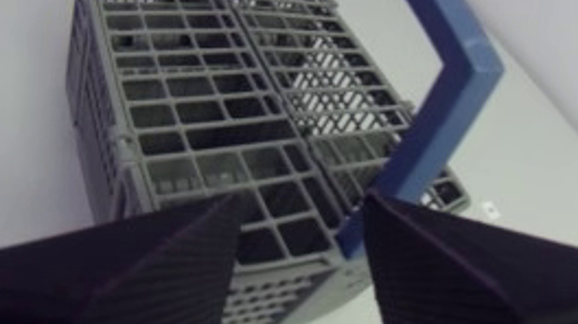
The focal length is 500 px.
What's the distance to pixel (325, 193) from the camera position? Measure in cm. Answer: 19.5 centimeters
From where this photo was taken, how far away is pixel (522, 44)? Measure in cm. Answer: 64.7 centimeters
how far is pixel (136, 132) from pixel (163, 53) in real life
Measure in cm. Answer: 4.9 centimeters
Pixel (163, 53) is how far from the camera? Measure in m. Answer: 0.212 meters
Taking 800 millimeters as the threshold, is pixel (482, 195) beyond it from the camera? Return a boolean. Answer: false
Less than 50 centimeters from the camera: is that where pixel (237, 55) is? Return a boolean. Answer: true
